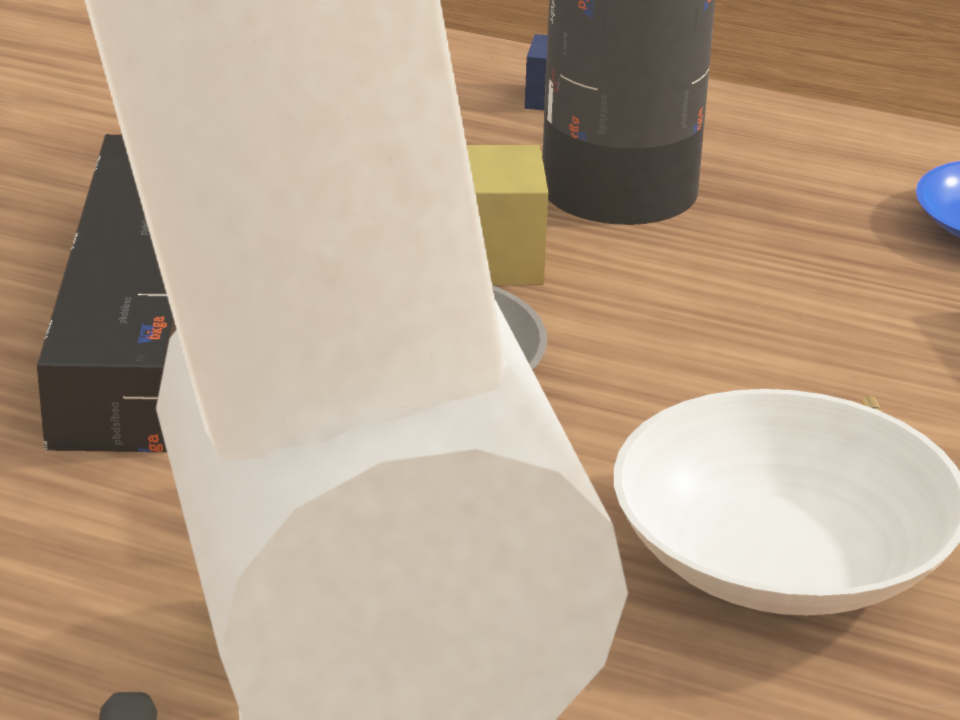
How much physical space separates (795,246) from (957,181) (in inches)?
3.87

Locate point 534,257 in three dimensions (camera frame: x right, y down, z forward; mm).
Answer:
(24, -45, 1001)

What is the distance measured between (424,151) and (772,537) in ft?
1.219

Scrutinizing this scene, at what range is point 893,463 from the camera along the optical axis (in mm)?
860

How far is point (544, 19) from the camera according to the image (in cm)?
342.5

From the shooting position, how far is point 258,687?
0.550 meters

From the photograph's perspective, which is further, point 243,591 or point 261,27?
point 243,591

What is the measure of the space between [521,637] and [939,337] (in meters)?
0.464

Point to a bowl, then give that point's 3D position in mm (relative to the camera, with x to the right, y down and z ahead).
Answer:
(789,499), at (119, 54, 867)

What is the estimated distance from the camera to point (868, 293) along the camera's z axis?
1.010 metres

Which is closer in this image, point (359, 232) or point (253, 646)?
point (359, 232)

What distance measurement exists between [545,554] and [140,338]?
36.9 centimetres

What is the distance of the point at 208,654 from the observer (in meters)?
0.786

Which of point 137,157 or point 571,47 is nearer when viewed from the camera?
point 137,157

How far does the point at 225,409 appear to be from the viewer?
54.8 centimetres

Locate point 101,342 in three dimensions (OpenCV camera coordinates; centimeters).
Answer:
(-14.8, -0.7, 88.1)

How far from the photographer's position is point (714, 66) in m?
3.296

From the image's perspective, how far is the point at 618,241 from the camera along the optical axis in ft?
3.428
